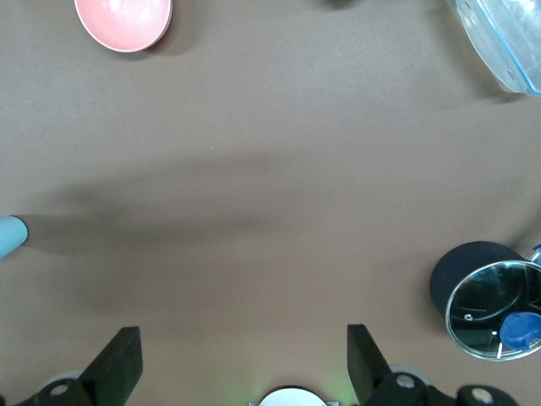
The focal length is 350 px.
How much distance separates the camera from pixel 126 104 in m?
0.556

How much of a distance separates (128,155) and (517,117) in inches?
23.98

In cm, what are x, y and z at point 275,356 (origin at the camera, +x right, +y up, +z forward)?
(0.9, -29.6, 67.2)

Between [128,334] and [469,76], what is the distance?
1.832 feet

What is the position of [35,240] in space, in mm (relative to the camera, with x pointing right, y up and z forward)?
(-434, -69, 639)

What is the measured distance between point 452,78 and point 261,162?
0.311m

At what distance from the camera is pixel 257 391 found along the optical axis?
0.699 metres

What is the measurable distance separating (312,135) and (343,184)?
0.095 metres

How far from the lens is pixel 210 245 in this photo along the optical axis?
0.616 metres

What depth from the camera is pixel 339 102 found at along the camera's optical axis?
0.531 m

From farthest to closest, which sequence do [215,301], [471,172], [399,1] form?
[215,301]
[471,172]
[399,1]

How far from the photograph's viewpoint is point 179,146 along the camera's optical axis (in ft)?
1.868

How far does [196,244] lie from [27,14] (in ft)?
1.456

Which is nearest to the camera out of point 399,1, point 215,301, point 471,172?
point 399,1

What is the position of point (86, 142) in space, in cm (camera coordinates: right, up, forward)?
(-30.7, 10.1, 57.9)

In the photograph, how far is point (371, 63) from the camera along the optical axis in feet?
1.680

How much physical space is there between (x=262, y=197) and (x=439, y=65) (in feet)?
1.084

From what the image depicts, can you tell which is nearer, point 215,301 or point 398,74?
point 398,74

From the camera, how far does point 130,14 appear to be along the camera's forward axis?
1.650ft

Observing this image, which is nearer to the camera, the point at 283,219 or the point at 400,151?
the point at 400,151

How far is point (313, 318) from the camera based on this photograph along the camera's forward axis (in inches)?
25.29

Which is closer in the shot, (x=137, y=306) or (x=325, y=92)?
(x=325, y=92)

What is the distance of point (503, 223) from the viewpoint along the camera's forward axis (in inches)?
22.29
